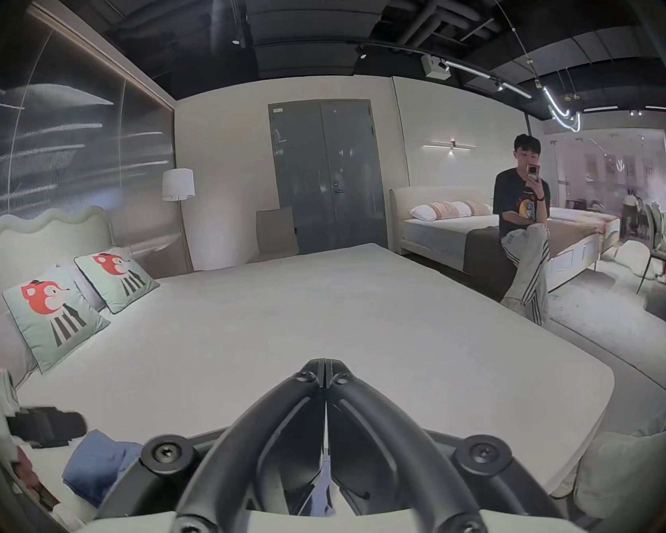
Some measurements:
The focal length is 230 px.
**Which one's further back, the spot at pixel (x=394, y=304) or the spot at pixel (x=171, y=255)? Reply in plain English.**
That's the spot at pixel (x=171, y=255).

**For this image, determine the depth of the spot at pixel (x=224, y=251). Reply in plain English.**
Maybe 2.79 m.

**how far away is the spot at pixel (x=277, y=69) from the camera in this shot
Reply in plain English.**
Depth: 2.18 m.

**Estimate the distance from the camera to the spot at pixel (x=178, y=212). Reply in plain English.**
About 2.46 m.

